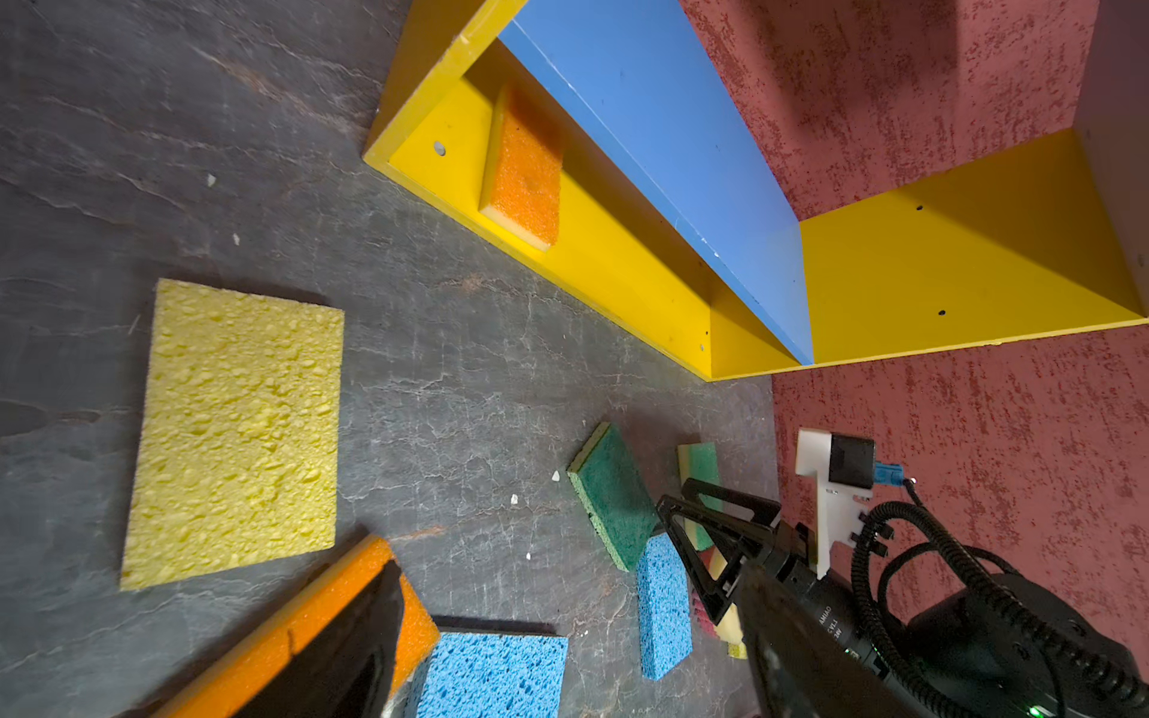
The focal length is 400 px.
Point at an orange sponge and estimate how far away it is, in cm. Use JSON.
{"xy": [524, 151], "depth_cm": 33.9}
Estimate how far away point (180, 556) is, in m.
0.168
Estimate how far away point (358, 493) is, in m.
0.237
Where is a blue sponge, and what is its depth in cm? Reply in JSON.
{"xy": [664, 599], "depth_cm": 41.6}
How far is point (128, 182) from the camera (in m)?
0.185
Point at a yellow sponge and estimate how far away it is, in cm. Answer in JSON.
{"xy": [233, 495], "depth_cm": 18.4}
